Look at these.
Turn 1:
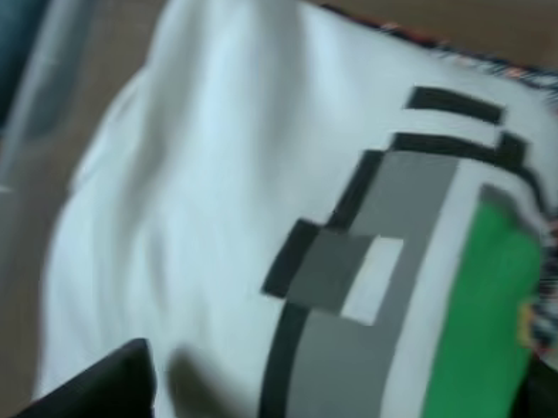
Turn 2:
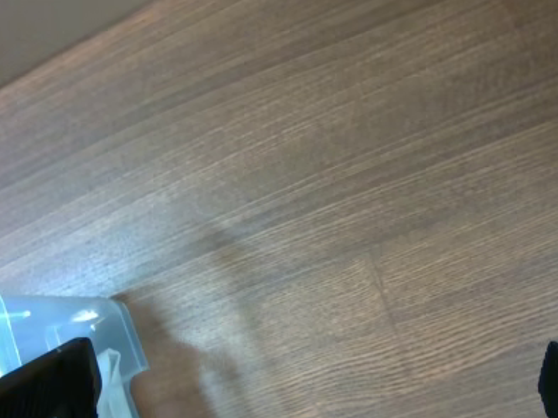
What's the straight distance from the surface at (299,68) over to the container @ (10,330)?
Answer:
26.7 centimeters
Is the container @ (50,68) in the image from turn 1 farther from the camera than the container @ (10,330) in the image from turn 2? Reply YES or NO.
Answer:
NO
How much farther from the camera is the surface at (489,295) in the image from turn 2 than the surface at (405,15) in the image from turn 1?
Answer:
6.2 centimeters
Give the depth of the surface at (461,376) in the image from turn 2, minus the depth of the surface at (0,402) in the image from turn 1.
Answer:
10.7 centimeters
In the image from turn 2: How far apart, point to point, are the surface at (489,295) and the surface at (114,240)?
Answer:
30.8 centimeters
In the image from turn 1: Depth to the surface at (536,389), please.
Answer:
7.1 centimeters
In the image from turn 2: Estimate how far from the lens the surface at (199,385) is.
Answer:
37.6 centimeters
